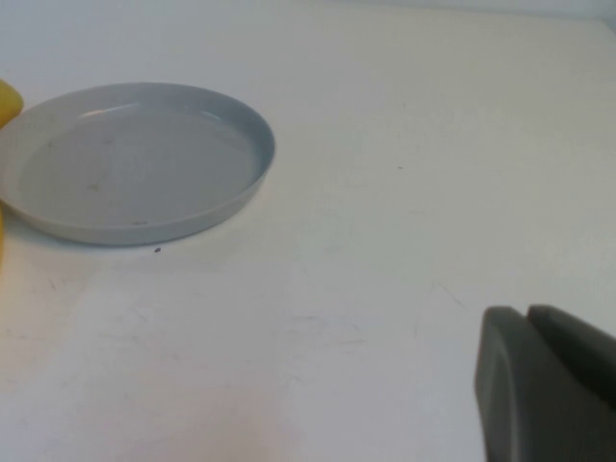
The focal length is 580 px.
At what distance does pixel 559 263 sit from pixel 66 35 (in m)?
0.518

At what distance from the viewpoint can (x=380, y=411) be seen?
27.3 centimetres

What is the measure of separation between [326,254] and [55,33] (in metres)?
0.428

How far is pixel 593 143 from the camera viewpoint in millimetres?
496

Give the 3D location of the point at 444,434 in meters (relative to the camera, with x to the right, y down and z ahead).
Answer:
(0.063, 0.087, 0.267)

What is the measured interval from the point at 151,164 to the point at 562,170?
31.1 cm

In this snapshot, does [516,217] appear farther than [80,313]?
Yes

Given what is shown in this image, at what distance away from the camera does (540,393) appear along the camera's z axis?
0.082m

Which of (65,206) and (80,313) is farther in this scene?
(65,206)

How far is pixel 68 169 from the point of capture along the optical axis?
0.402 meters

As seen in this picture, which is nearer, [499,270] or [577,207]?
[499,270]

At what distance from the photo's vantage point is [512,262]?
36.6 cm

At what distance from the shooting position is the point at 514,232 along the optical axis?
0.391m

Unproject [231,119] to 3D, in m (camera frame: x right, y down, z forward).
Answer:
(-0.059, -0.097, 0.459)

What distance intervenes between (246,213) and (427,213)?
124mm

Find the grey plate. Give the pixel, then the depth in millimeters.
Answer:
[145, 164], 414 millimeters

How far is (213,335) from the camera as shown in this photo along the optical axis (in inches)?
11.92

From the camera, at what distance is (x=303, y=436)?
261 millimetres
